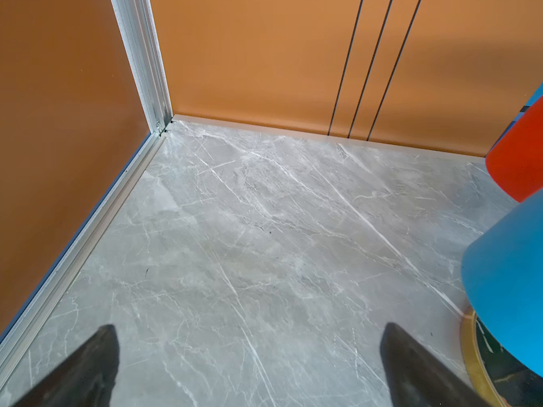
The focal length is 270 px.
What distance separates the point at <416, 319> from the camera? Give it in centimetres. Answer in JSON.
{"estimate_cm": 31}
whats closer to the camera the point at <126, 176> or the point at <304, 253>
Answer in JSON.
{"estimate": "point at <304, 253>"}
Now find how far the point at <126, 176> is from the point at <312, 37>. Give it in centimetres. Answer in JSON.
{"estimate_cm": 36}
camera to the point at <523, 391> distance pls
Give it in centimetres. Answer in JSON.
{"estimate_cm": 26}
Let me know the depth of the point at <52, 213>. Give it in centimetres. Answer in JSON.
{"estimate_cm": 32}
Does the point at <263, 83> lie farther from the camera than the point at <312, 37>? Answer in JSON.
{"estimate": true}
